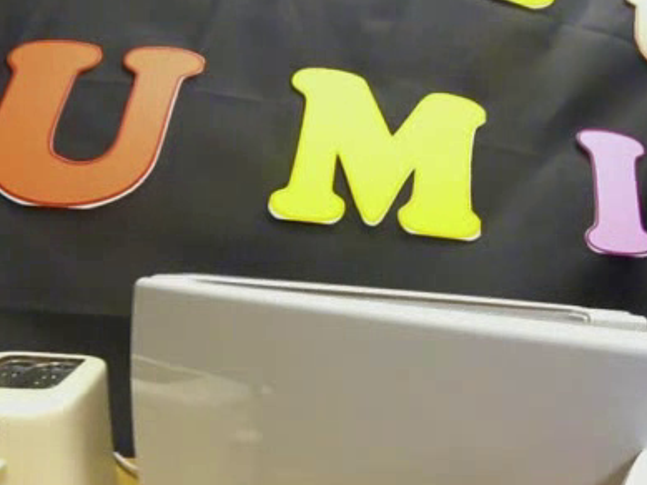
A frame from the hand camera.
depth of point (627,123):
94 centimetres
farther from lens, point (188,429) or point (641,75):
point (641,75)
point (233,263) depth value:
73 centimetres
